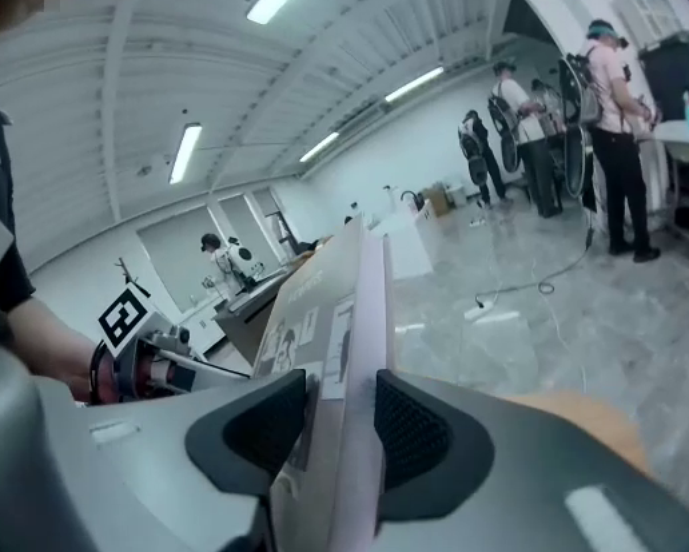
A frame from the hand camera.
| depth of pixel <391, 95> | 2.82 metres |
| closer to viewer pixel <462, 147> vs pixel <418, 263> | Pixel <418, 263> |
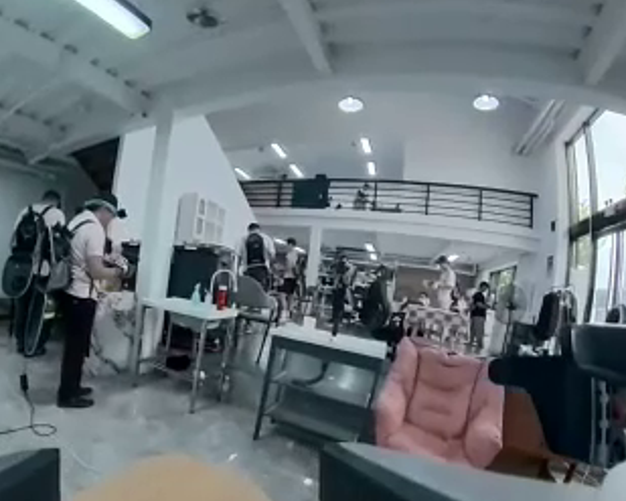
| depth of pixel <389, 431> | 1.37 metres |
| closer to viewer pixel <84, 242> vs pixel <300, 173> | Pixel <84, 242> |
